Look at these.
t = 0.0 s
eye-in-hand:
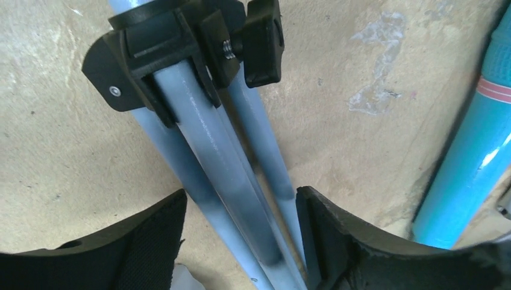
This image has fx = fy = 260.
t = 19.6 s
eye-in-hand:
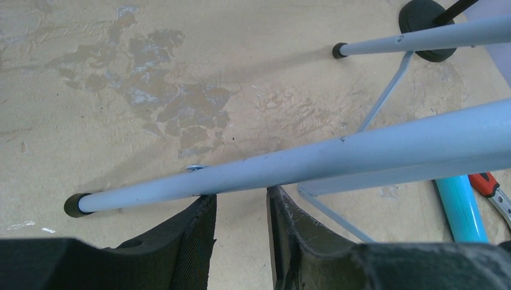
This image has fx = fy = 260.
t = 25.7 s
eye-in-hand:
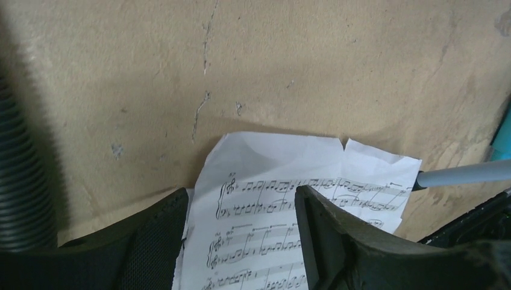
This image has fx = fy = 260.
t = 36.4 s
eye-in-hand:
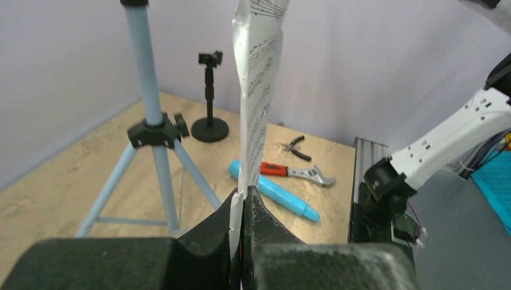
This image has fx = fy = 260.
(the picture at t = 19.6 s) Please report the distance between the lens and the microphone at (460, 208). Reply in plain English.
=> Around 31.5 cm.
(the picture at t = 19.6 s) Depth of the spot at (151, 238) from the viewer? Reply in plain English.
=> It's about 7.7 cm away.
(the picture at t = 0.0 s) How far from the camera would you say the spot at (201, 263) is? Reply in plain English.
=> 18.2 cm.
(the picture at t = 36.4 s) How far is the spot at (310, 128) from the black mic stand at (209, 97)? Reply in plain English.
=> My estimate is 34.2 cm.
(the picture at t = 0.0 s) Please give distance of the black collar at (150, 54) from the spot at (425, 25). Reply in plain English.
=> Looks like 14.8 cm.
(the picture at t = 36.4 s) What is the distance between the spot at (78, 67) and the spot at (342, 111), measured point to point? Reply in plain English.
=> About 72.6 cm.
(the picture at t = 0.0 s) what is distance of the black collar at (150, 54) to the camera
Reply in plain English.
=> It's about 6.3 cm away.
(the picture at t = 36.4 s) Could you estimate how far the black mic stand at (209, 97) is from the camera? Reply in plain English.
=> Depth: 69.0 cm.
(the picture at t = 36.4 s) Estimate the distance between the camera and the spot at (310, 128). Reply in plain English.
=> 84.4 cm from the camera.
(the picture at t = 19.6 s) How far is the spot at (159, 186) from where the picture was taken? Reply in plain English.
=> 13.9 cm.
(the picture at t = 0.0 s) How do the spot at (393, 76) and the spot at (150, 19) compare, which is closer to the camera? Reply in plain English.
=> That would be the spot at (150, 19).
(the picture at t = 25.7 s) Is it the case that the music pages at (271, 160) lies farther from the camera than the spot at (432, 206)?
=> no
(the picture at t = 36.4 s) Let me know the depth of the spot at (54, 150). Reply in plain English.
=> 64.1 cm from the camera.
